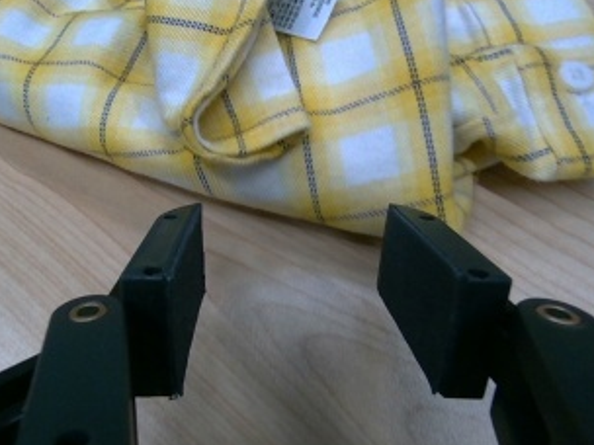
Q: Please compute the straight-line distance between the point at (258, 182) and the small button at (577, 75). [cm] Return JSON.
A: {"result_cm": 9.9}
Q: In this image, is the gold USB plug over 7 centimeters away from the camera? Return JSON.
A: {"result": null}
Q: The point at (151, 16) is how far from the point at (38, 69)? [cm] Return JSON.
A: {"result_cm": 4.6}
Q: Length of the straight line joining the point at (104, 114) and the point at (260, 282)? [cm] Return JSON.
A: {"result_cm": 6.8}
